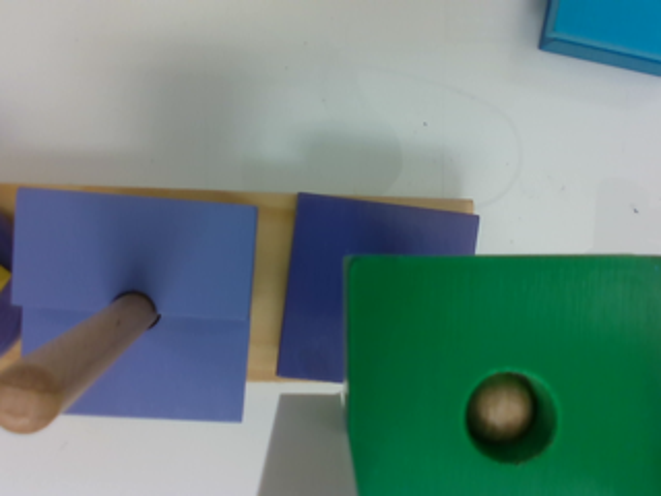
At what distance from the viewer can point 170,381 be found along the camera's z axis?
220 millimetres

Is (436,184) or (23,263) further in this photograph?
(436,184)

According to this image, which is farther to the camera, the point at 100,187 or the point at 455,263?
the point at 100,187

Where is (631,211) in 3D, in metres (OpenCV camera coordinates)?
(0.149, -0.017, 0.319)

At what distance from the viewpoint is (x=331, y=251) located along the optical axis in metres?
0.270

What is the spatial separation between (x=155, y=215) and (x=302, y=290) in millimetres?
81

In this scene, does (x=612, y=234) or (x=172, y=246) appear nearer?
(x=172, y=246)

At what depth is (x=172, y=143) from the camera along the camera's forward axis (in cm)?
29.7

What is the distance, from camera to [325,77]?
302 mm

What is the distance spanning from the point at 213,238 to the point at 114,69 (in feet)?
0.418

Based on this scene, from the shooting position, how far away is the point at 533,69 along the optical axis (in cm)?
31.1

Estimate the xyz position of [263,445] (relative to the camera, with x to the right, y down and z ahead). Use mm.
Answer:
(-33, 96, 307)

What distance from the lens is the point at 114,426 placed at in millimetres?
300

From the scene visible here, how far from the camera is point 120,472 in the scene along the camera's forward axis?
30.2 cm

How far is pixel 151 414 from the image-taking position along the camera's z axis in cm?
22.2

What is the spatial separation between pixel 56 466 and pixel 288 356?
4.93 inches

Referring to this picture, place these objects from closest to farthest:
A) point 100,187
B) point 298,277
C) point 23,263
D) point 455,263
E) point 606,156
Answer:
point 455,263 < point 23,263 < point 298,277 < point 100,187 < point 606,156

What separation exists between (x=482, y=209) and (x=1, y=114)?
0.229 metres

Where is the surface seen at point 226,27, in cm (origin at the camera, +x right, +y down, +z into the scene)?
(-4.9, -10.2, 29.7)

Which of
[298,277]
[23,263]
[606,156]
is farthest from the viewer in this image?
[606,156]

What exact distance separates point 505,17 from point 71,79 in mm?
206

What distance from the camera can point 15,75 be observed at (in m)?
0.290

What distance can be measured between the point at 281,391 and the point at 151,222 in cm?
12.7
